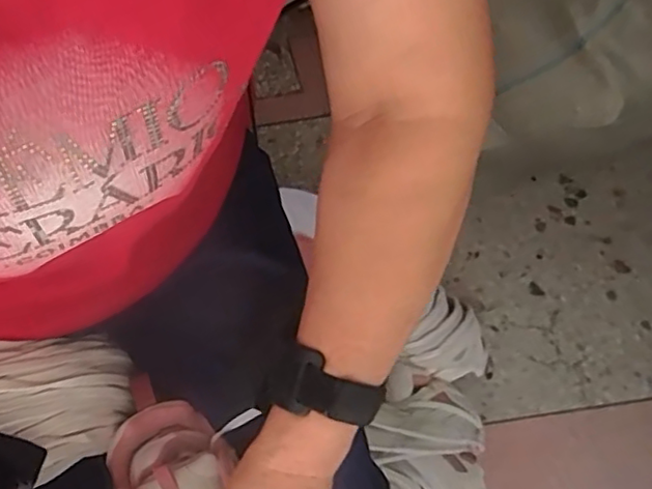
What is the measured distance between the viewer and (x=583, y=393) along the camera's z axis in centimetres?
98.4

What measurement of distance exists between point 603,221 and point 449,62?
0.911 m

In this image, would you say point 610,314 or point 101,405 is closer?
point 101,405

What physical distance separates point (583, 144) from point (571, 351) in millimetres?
312

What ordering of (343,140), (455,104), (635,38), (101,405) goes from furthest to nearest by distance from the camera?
(635,38) > (101,405) > (343,140) > (455,104)

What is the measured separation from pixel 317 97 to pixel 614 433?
0.661 m

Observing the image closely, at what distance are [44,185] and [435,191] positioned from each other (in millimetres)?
182

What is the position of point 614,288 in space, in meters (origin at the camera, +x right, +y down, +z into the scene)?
(0.400, 0.071, 1.074)

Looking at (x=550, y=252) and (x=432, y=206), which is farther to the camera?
(x=550, y=252)

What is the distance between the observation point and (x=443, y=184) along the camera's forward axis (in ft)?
1.068

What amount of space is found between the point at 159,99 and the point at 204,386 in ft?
0.910

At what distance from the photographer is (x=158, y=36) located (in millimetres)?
212

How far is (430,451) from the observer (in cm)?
72.7

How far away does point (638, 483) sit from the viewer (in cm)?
93.2

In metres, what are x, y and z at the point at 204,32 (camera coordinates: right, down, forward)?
(-0.044, -0.073, 0.222)

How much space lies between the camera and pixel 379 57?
30.0 centimetres

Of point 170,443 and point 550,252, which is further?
point 550,252

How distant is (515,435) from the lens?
0.943 metres

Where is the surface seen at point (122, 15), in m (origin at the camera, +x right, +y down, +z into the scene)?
(-0.067, -0.075, 0.203)

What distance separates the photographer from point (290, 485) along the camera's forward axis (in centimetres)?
33.8

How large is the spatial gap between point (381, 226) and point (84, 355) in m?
0.244

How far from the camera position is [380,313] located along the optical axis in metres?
0.336

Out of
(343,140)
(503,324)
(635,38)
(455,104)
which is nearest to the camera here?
(455,104)
